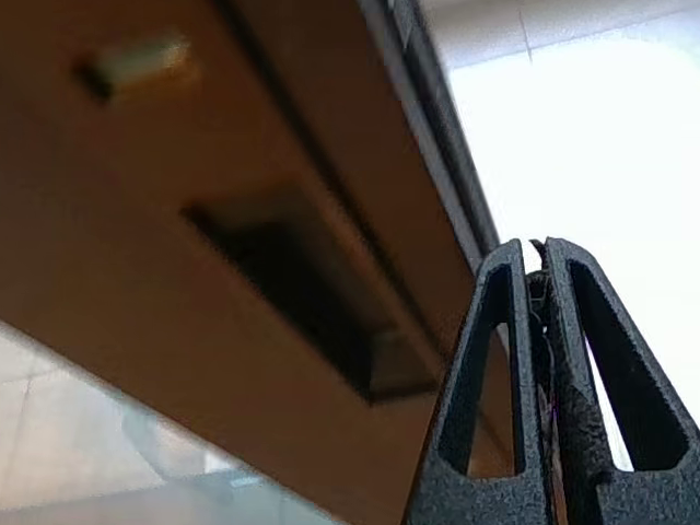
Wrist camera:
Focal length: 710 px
From where the camera sits, does pixel [657, 47] lie nearer than pixel [636, 257]?
A: No B: Yes
Answer: A
Let me check the distance from pixel [611, 48] to pixel [657, 47].
A: 0.04 m B: 0.10 m C: 0.07 m D: 0.03 m
Answer: B
Does pixel [611, 48] fall at a range of less than 0.7 m from the camera?
A: No B: Yes
Answer: A
